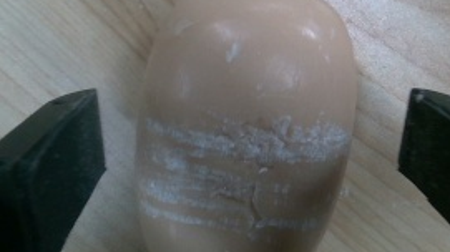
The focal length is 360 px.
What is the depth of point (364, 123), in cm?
11.5
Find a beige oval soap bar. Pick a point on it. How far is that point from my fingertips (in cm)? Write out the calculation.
Where the fingertips would meet: at (260, 116), depth ~ 11.2 cm
Beige oval soap bar: at (248, 111), depth ~ 7.0 cm
Forward = object depth - fingertip depth = 7.0 - 11.2 = -4.2 cm
Right of the fingertips ~ -0.6 cm
Down from the fingertips ~ -0.3 cm
Distance = sqrt(forward**2 + right**2 + down**2) = sqrt((-4.2)**2 + (-0.6)**2 + (-0.3)**2) = 4.3 cm
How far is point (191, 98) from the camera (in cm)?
7.2
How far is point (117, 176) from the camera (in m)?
0.117
